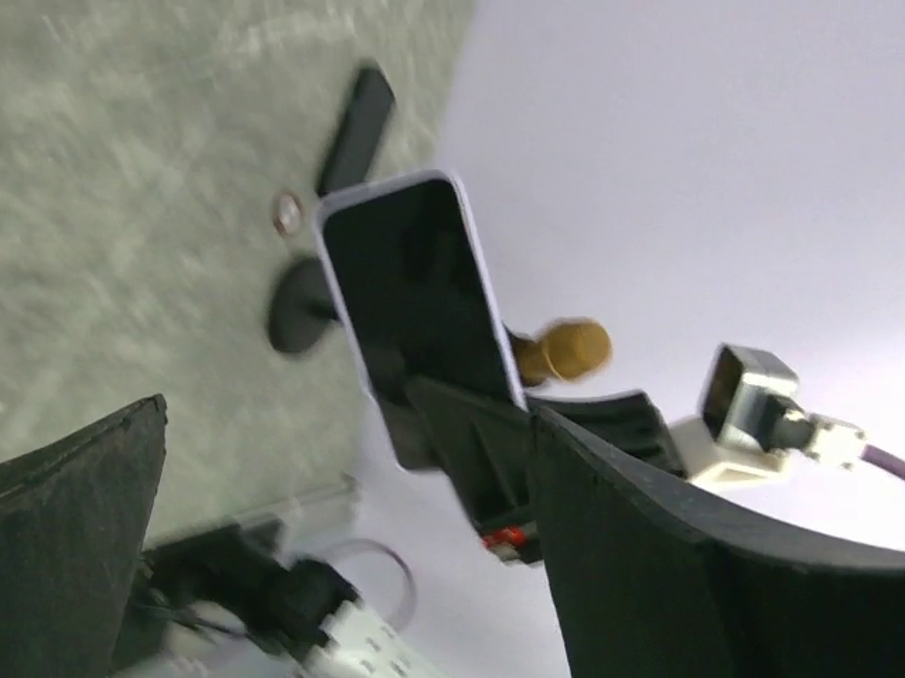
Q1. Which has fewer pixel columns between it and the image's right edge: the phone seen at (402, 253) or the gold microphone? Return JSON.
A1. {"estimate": "the gold microphone"}

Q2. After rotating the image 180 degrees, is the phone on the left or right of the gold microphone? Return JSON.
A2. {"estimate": "right"}

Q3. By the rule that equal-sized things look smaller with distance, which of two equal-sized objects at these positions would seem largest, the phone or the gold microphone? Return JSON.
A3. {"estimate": "the phone"}

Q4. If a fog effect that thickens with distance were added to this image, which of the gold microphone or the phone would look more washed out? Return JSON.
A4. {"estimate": "the gold microphone"}

